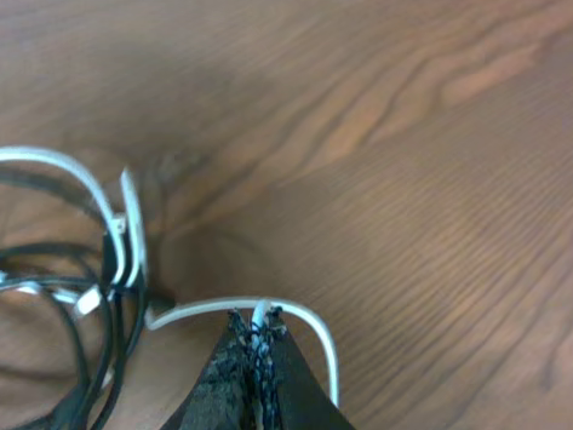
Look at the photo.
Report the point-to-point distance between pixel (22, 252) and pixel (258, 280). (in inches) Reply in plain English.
The distance of pixel (22, 252) from pixel (258, 280) is about 5.5 inches.
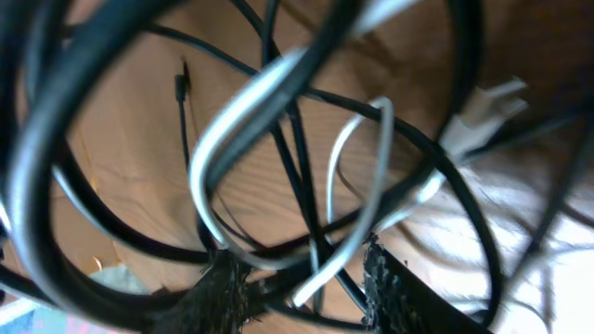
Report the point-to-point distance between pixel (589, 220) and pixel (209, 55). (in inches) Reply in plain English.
The distance of pixel (589, 220) from pixel (209, 55) is about 9.2 inches.
